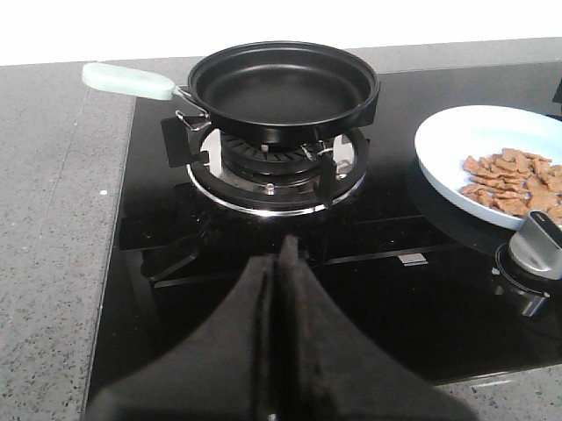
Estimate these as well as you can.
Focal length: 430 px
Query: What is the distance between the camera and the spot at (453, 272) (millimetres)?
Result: 324
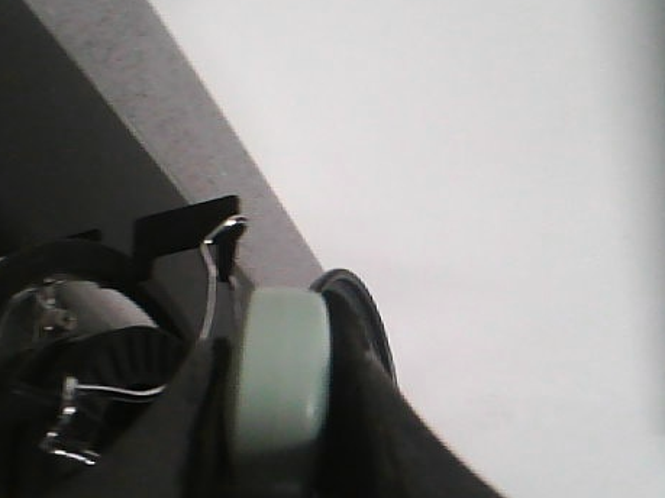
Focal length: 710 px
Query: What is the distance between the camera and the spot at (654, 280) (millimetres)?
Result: 588
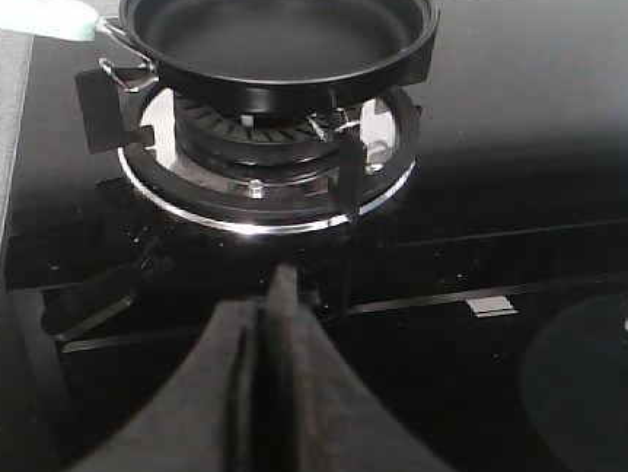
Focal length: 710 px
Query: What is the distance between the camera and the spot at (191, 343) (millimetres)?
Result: 314
